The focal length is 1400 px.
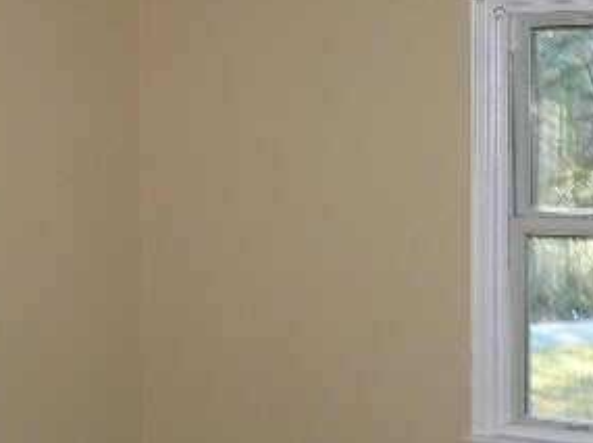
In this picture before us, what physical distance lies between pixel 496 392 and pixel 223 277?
1.10m

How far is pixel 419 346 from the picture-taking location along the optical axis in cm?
459

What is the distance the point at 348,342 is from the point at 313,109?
800 millimetres

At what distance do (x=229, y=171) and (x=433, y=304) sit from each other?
3.02 feet

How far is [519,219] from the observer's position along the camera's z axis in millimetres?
4438

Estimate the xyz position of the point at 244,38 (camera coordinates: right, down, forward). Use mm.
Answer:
(-183, -645, 4900)

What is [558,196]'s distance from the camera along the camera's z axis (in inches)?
174

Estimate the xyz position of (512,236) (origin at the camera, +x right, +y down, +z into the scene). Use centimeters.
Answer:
(69, 5, 444)

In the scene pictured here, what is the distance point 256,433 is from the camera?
195 inches

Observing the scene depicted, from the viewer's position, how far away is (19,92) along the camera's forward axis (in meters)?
4.70

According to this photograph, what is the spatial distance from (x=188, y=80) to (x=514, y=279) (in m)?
1.42

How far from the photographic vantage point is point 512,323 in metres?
4.46

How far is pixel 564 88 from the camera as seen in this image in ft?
14.3

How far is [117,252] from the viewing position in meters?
5.10

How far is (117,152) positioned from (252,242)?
61 cm

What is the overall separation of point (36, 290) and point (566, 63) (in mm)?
1936

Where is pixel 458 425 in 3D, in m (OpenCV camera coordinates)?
(0.52, 0.66, 4.52)

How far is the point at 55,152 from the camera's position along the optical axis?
4.85 meters
